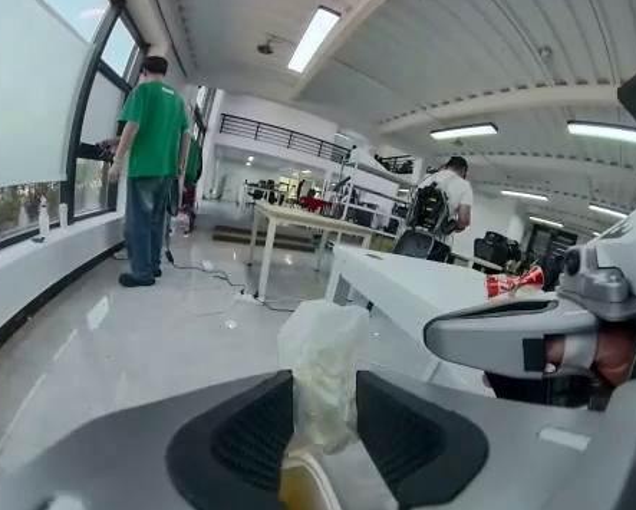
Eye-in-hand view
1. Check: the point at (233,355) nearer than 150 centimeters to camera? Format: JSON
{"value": true}
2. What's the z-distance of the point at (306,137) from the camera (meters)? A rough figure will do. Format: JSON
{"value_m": 4.80}
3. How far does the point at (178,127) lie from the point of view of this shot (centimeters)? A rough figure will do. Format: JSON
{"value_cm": 139}
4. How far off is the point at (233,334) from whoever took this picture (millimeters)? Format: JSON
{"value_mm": 1239}
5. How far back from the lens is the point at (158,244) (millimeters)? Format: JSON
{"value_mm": 1621}
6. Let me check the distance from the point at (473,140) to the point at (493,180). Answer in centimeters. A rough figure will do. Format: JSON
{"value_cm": 184}
